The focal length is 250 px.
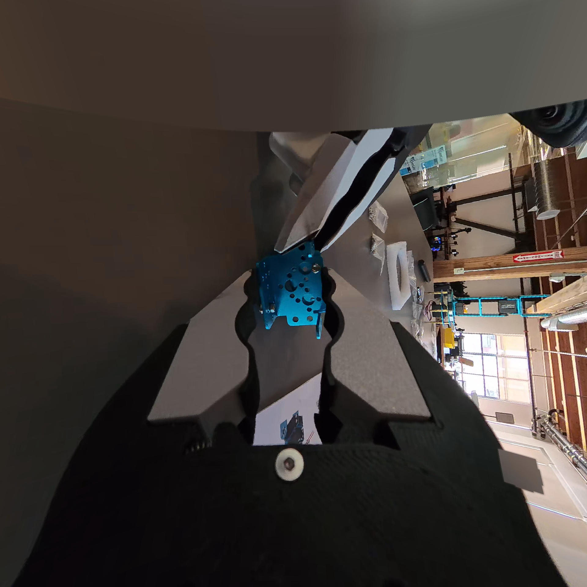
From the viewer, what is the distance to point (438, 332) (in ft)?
13.179

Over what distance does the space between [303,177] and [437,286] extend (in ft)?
15.438

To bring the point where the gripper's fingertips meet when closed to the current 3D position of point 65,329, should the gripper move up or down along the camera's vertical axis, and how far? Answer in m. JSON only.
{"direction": "down", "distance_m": 0.025}

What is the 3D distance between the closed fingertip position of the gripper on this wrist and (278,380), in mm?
78

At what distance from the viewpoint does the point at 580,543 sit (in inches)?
151.89

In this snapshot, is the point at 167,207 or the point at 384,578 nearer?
the point at 384,578

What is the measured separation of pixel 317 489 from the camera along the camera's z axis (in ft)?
0.154

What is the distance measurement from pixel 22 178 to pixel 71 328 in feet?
0.162

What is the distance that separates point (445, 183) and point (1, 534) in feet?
16.155

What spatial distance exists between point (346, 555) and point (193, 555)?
0.081 feet

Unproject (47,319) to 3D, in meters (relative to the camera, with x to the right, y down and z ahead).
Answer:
(-0.080, 0.008, 0.080)

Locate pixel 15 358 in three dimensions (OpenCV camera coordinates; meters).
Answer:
(-0.083, 0.019, 0.074)

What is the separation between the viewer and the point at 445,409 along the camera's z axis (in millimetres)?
64

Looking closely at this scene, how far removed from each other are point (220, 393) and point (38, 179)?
0.296ft

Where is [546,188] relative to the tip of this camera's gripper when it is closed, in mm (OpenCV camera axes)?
(5084, -2093, 4800)

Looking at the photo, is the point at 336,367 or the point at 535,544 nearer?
the point at 535,544

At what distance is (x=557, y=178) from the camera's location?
489.8 centimetres

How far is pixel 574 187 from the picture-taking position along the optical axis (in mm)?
4935

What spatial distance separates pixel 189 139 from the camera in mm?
125

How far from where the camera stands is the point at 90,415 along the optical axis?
0.286ft

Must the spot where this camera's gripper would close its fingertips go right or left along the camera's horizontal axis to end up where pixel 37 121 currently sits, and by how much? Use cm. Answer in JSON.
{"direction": "left", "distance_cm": 8.2}

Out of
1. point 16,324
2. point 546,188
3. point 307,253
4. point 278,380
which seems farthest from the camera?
point 546,188

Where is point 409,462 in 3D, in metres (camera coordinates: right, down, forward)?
(0.024, 0.035, 0.050)

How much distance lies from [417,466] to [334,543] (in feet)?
0.071

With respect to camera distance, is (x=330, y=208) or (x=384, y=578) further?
(x=330, y=208)

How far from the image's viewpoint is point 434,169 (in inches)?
144.49

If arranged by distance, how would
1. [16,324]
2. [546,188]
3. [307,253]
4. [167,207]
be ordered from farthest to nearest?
[546,188] > [307,253] > [167,207] > [16,324]
